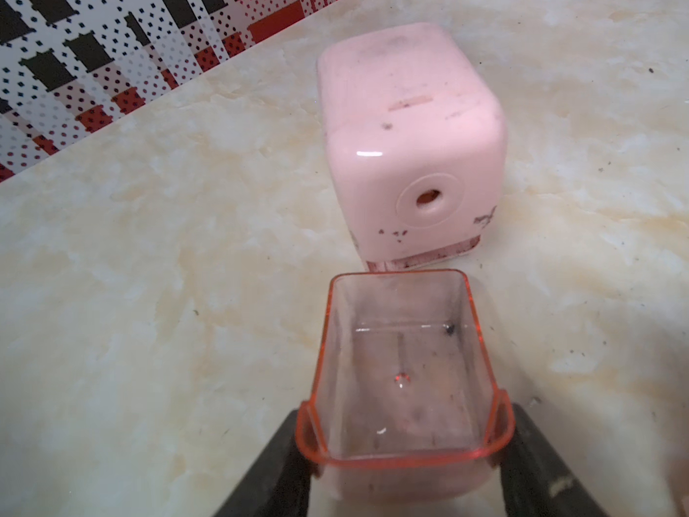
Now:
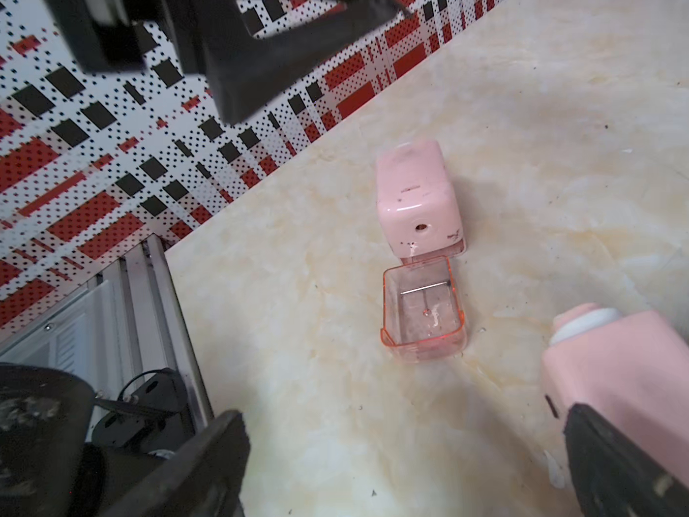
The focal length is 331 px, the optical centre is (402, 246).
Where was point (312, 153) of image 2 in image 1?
[205, 85]
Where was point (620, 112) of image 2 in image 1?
[664, 53]
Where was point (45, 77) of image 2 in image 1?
out of view
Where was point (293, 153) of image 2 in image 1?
[173, 86]
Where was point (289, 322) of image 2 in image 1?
[134, 390]
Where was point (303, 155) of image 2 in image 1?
[189, 87]
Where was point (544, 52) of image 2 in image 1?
out of view
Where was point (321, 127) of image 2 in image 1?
[222, 54]
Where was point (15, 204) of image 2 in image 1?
out of view
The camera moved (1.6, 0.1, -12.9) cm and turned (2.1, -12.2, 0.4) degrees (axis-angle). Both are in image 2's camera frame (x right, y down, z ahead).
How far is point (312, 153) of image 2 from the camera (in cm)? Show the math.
Match in image 1: (205, 85)
Lens distortion: small, but non-square pixels can throw off triangulation
Depth by eye: about 43.5 cm
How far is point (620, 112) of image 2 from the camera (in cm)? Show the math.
Match in image 1: (664, 53)
Lens distortion: small, but non-square pixels can throw off triangulation
Depth by eye: about 32.1 cm
